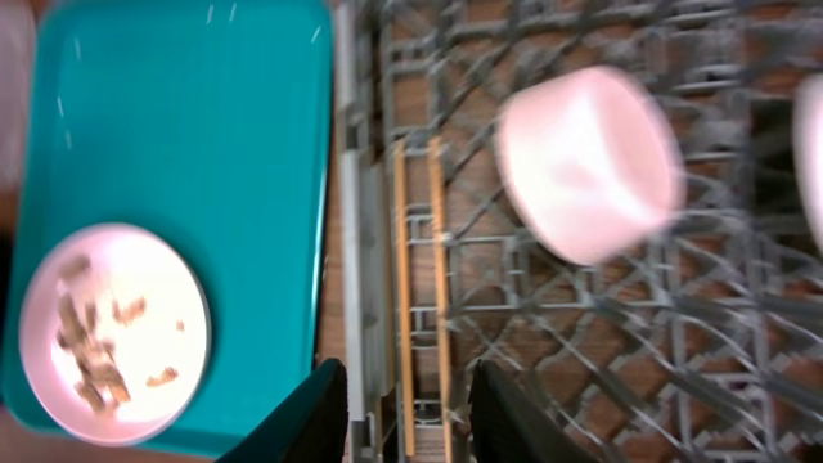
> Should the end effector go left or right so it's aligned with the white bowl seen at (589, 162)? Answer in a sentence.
Relative to the gripper, the white bowl seen at (589, 162) is on the right.
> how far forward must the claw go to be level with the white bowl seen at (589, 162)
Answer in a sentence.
The remaining forward travel before the fingers are even with the white bowl seen at (589, 162) is 5.1 inches.
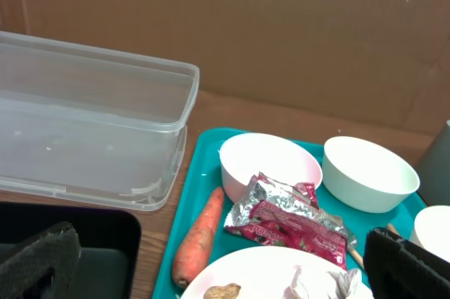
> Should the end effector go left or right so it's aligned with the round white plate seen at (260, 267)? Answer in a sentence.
Relative to the gripper, the round white plate is on the right.
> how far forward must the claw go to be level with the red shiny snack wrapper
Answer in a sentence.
The remaining forward travel before the fingers are even with the red shiny snack wrapper is 5.5 inches.
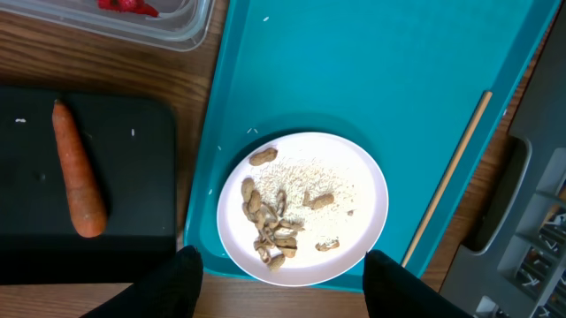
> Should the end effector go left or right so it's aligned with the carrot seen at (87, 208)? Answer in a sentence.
Relative to the gripper, the carrot is on the left.
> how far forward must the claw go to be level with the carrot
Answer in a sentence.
The remaining forward travel before the fingers are even with the carrot is 5.8 inches.
